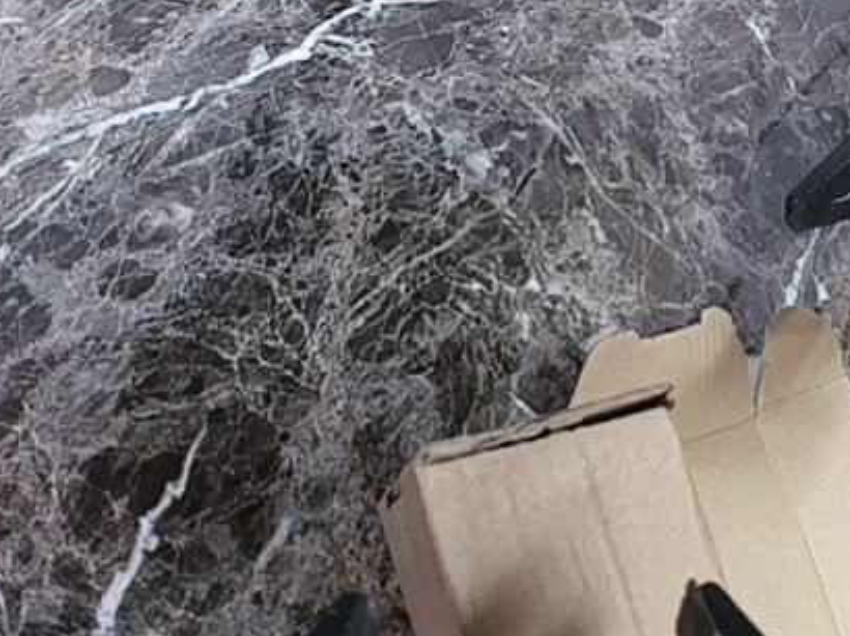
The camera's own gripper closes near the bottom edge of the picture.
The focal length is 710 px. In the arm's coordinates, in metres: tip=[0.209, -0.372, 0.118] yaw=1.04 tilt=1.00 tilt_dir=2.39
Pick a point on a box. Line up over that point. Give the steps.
Box: pixel (548, 541)
Where the gripper would land: (503, 623)
Error right in the image: about 0.008 m
Error up in the image: about 0.014 m
Image right, in the arm's axes = (cos(yaw), sin(yaw)) = (cos(1.04), sin(1.04)) = (0.506, 0.862)
Image up, in the arm's axes = (-sin(yaw), cos(yaw)) = (-0.862, 0.506)
Move = error right * image right + error up * image up = 0.008 * (0.506, 0.862) + 0.014 * (-0.862, 0.506) = (-0.008, 0.014) m
Goal = tip + move = (0.209, -0.372) + (-0.008, 0.014) = (0.201, -0.358) m
Distance to move = sqrt((-0.008)^2 + 0.014^2) = 0.016 m
Lined up before moving (within 0.02 m)? 0.016 < 0.02, so yes
